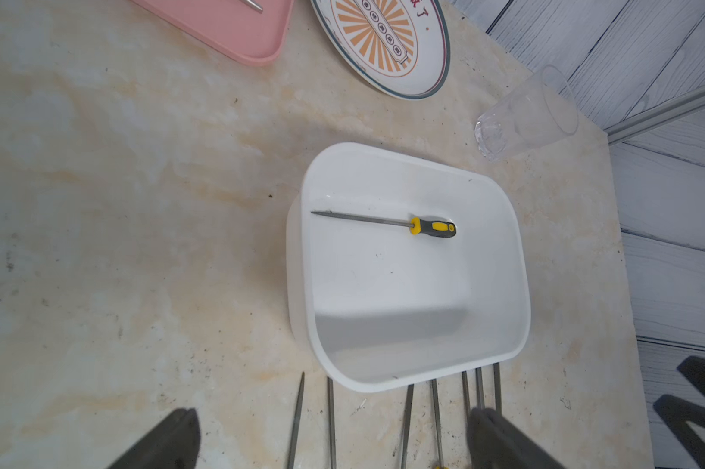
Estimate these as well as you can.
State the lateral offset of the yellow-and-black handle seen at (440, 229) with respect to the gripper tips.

Right: 12.9 centimeters

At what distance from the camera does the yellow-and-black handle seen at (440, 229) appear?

31.0 centimeters

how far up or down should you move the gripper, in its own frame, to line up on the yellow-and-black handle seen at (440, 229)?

Down: 3.7 centimeters

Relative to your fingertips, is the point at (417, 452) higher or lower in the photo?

Lower

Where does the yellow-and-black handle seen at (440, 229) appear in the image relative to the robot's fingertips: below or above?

Above

